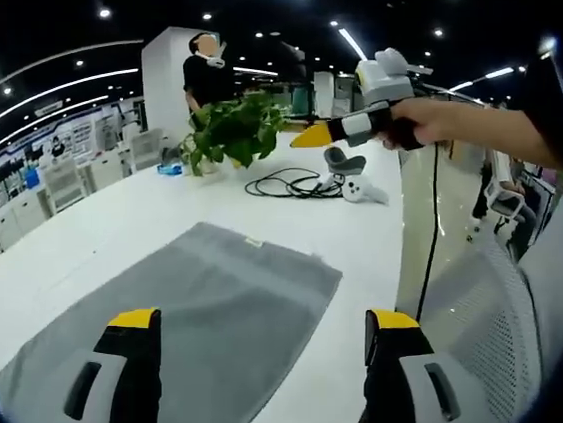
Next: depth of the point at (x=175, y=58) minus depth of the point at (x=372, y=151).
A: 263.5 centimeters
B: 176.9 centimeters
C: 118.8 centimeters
C
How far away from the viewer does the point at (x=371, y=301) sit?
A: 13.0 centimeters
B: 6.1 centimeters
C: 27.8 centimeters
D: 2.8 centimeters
C
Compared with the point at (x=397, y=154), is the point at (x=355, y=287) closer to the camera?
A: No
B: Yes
B
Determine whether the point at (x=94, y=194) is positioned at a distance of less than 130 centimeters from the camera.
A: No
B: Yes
B
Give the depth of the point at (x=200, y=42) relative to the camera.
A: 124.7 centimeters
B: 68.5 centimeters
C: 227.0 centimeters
A
